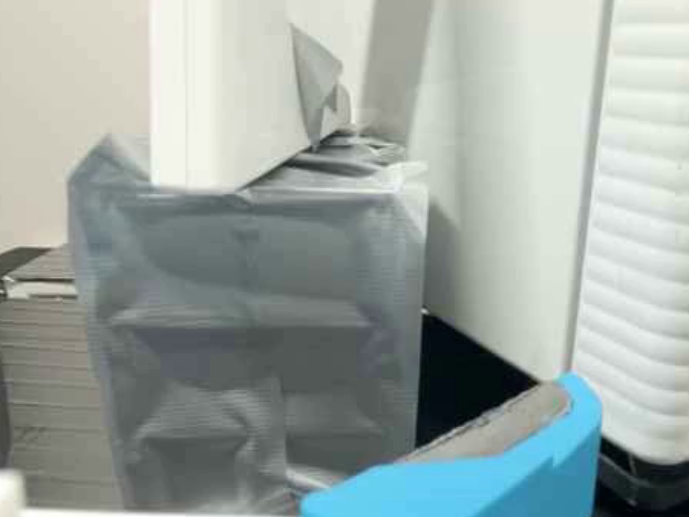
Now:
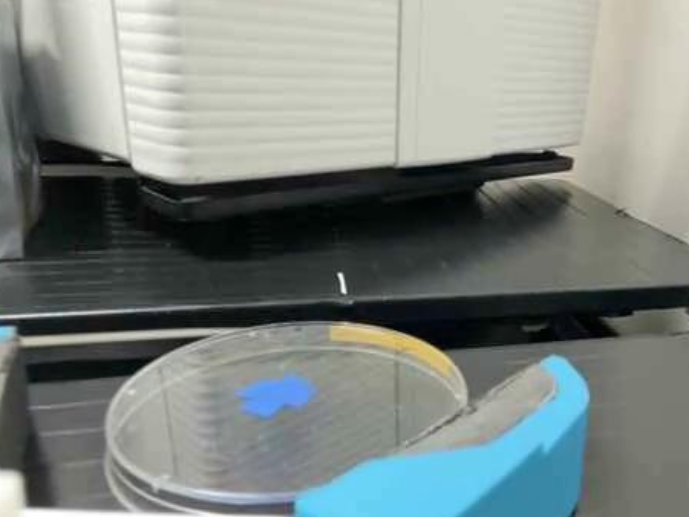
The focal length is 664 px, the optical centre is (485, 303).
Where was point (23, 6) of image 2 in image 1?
[408, 145]
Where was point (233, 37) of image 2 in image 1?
out of view
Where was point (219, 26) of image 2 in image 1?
out of view
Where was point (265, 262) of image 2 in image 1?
out of view
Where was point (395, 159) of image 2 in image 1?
out of view
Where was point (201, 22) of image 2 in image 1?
out of view
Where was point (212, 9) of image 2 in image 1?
out of view
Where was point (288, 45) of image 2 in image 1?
out of view
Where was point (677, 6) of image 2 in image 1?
out of view
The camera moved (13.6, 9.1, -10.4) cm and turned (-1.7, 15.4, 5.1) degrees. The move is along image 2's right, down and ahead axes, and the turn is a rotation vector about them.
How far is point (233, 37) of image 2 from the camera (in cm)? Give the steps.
Match in image 1: out of view, so can't triangulate
Depth by eye ≈ 29.3 cm
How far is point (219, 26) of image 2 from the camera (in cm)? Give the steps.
Match in image 1: out of view, so can't triangulate
Depth by eye ≈ 28.8 cm
